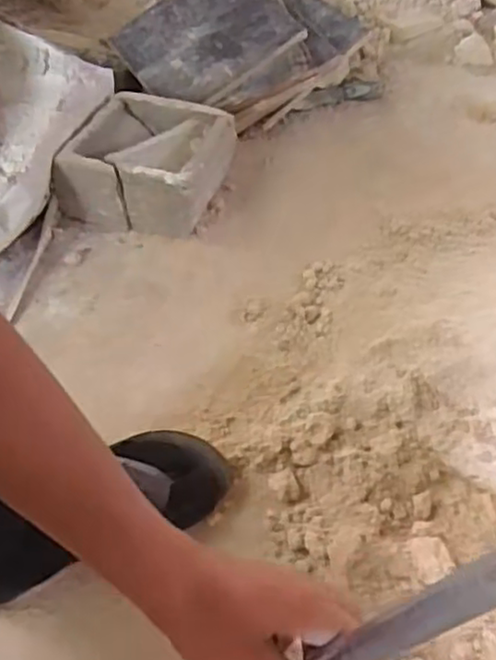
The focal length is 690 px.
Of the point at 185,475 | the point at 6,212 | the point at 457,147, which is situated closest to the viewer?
the point at 185,475

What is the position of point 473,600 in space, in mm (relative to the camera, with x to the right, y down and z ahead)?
(92, 111, 299)

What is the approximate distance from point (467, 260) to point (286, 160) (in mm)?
342

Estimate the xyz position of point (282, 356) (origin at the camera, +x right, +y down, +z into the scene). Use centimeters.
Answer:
(4.0, 3.0, 81.8)

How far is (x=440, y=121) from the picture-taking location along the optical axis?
1.15 meters

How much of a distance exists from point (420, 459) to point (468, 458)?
0.05 metres

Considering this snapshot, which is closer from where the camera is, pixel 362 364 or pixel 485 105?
pixel 362 364

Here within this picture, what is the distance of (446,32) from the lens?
1.29 meters

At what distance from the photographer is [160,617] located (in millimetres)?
357

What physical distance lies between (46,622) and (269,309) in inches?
16.54

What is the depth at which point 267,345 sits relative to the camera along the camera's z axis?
0.83 meters

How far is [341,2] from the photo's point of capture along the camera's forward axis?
1.29 meters

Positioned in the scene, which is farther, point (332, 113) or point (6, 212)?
point (332, 113)

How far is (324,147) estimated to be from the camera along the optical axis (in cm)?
110.2

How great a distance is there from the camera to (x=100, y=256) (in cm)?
88.6

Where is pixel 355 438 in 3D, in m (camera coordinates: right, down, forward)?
(0.111, 0.112, 0.736)

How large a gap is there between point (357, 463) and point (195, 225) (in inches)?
15.32

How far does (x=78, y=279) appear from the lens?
86.0 centimetres

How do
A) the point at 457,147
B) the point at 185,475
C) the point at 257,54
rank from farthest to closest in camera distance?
the point at 457,147 > the point at 257,54 > the point at 185,475

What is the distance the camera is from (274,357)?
81.8cm

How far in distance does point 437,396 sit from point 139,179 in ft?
1.44

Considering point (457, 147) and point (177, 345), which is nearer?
point (177, 345)

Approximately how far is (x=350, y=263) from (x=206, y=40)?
0.43 m
